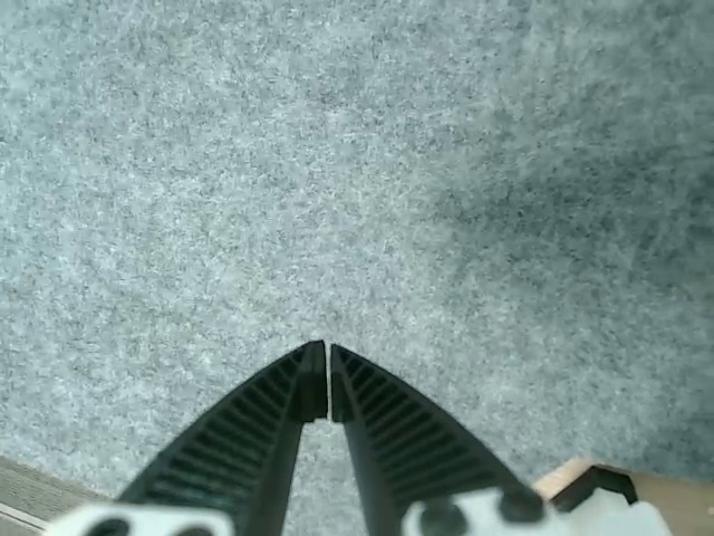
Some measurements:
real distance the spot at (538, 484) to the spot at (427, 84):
15 centimetres.
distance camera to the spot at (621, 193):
17 centimetres.
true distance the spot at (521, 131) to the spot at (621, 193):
4 centimetres.
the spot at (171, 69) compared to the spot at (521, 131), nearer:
The spot at (521, 131).
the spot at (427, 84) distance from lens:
18 centimetres.
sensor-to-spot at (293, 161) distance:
20 centimetres.
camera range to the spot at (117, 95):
21 centimetres.
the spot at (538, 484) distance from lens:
19 centimetres.
